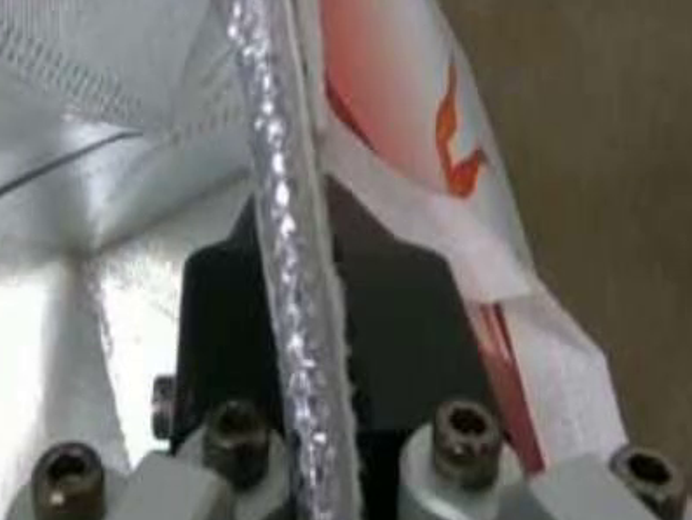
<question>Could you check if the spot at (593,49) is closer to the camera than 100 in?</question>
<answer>Yes.</answer>
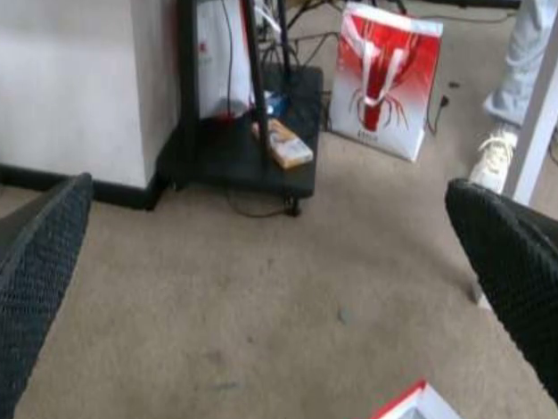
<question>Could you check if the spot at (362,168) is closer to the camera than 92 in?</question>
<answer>Yes.</answer>
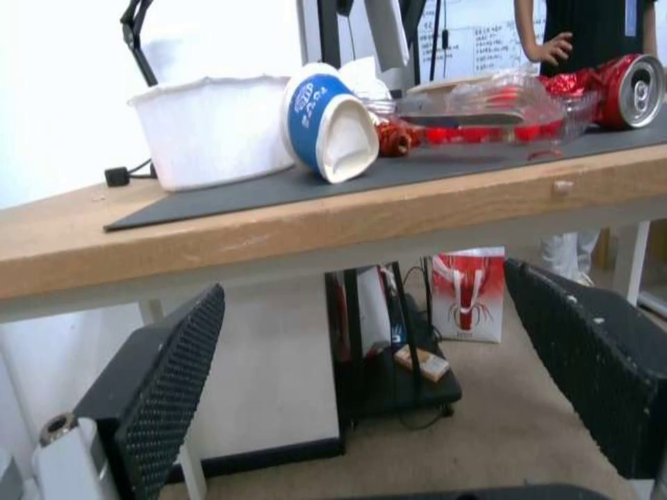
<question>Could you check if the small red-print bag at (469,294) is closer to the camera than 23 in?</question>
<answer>No.</answer>
